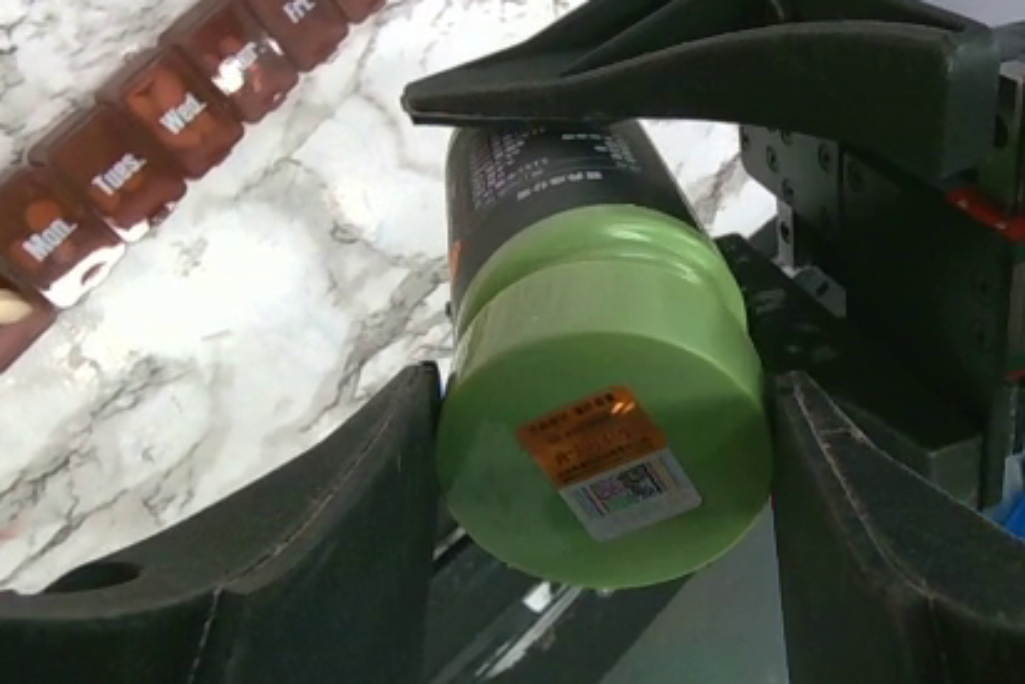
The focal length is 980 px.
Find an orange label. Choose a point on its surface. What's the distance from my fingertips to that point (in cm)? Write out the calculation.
Where the fingertips would meet: pixel (611, 386), depth ≈ 14.9 cm
Orange label: pixel (605, 431), depth ≈ 13.5 cm
Ahead = object depth - fingertip depth = 13.5 - 14.9 = -1.4 cm
Right of the fingertips ≈ 0.0 cm
Down from the fingertips ≈ 0.5 cm
Total distance = √(ahead² + right² + down²) = √((-1.4)² + 0.0² + 0.5²) = 1.5 cm
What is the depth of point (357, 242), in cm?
39.9
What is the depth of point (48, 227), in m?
0.295
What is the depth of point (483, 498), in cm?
14.0
